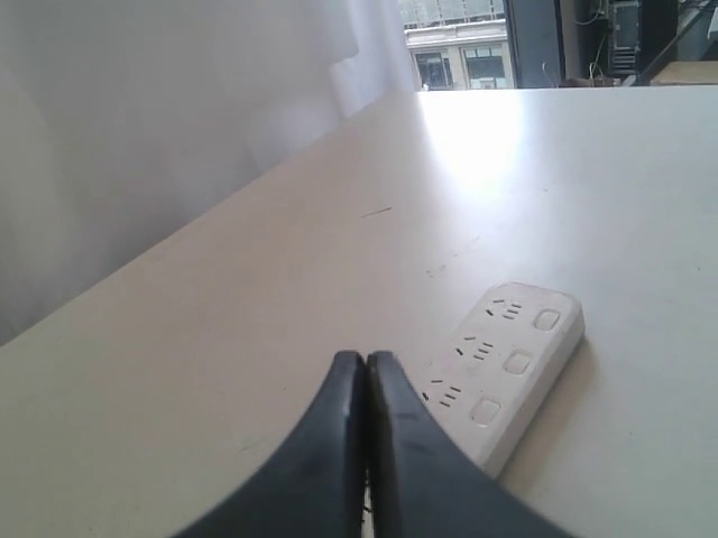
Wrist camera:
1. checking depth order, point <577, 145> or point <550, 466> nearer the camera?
Point <550, 466>.
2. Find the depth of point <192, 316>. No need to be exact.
57 cm.
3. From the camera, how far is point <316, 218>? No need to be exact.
69 cm.
